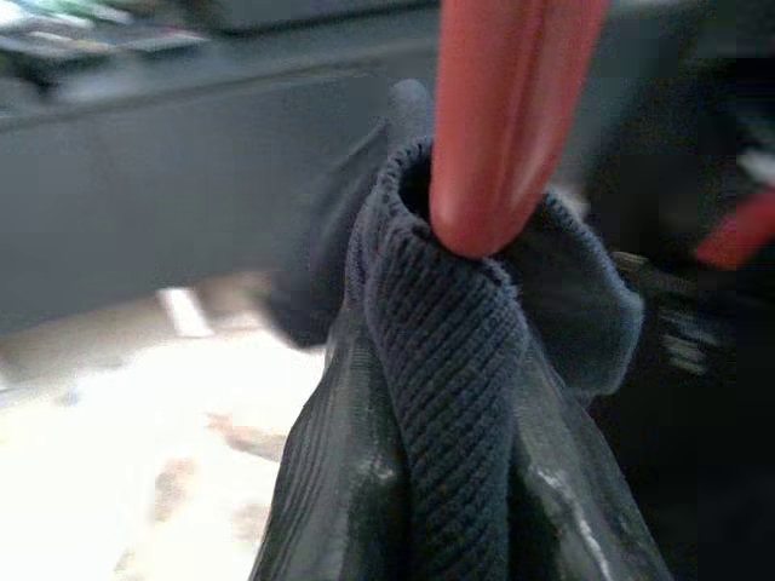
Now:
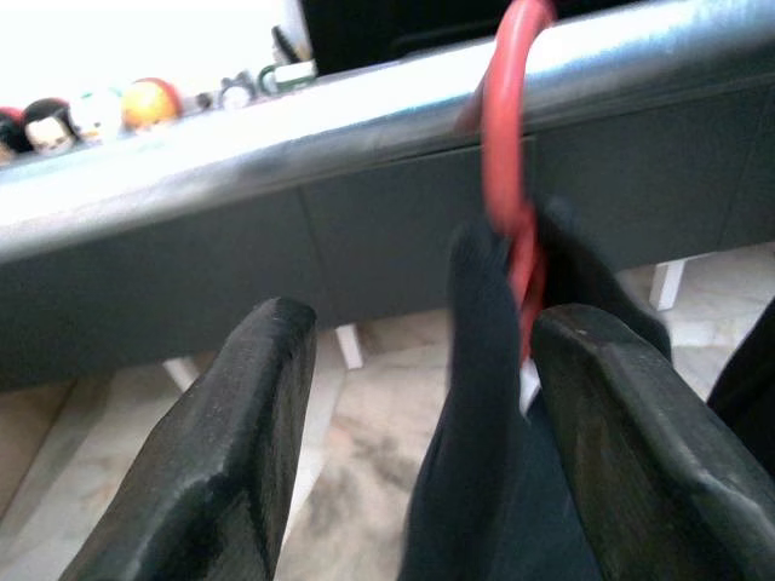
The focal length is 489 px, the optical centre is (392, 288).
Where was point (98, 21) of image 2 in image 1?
out of view
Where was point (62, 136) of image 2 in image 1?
out of view
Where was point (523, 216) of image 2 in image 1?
moved
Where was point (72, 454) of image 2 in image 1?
out of view
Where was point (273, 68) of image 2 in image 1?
out of view
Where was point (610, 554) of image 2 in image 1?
on the gripper
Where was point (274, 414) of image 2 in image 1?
on the gripper
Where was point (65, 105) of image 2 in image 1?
out of view
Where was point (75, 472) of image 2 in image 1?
out of view
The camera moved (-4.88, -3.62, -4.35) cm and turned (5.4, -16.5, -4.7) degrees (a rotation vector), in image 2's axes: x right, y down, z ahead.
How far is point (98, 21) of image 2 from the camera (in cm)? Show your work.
Same point in image 1: out of view, so can't triangulate
Depth by eye ≈ 86.7 cm
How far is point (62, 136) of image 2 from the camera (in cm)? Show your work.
Same point in image 1: out of view, so can't triangulate
Depth by eye ≈ 89.2 cm
